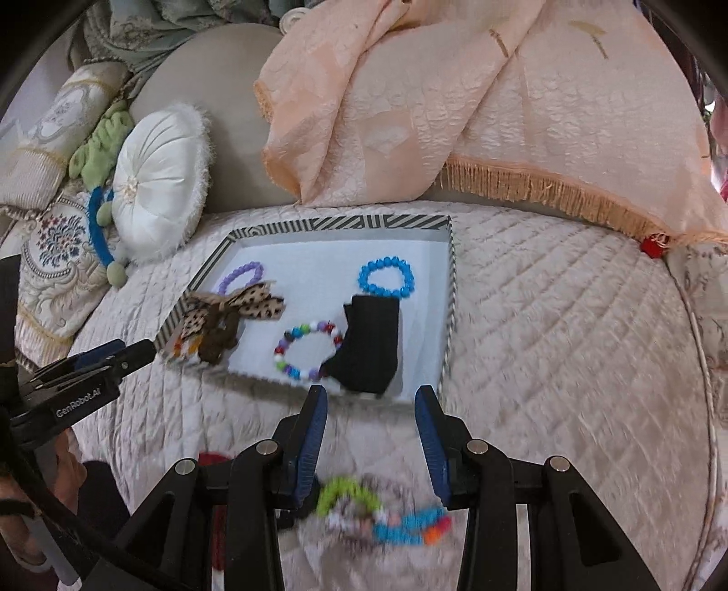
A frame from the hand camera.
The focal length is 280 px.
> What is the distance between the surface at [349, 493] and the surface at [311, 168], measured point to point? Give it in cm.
45.0 cm.
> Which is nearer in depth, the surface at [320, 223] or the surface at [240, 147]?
The surface at [320, 223].
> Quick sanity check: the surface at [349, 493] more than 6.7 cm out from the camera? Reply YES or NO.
YES.
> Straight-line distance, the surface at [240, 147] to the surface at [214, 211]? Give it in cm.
20.5 cm.
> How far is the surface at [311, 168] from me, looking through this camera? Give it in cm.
40.8 cm.
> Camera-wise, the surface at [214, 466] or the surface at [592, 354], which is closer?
The surface at [214, 466].
